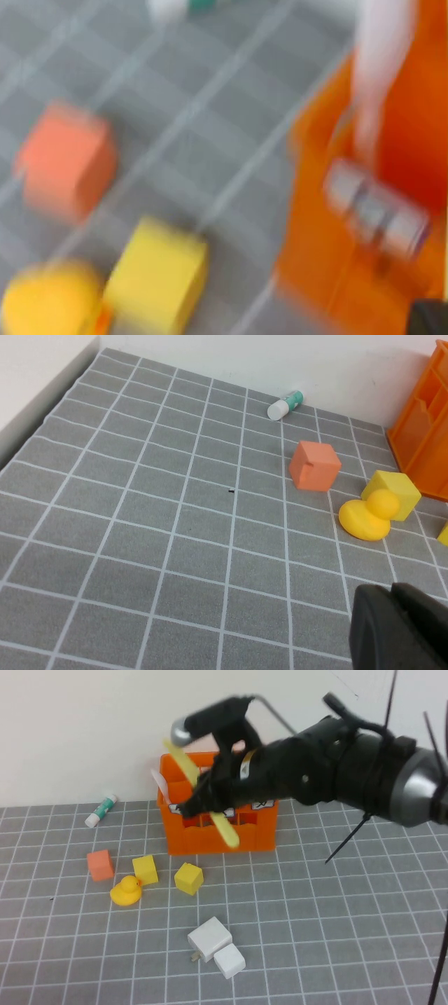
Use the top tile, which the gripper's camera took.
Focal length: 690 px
The surface at <7, 274> is at a depth of 35.9 centimetres.
Comparing how far the surface at <321, 230> and the surface at <43, 110> are from the camera, the farther is the surface at <43, 110>.
Depth comparison of the cutlery holder located at <339, 221> and the surface at <35, 271>: the farther is the surface at <35, 271>.
The depth at the surface at <194, 273> is 32.3 centimetres.
From the viewpoint of this photo, the surface at <60, 86> is 40.9 centimetres away.
From the lens, the surface at <331, 182> is about 27.1 centimetres away.
In the real scene, the cutlery holder located at <339, 221> and the surface at <321, 230> are separated by 1.8 centimetres, point to point.
The distance of the surface at <60, 86> from the surface at <331, 182> is about 20.3 centimetres.
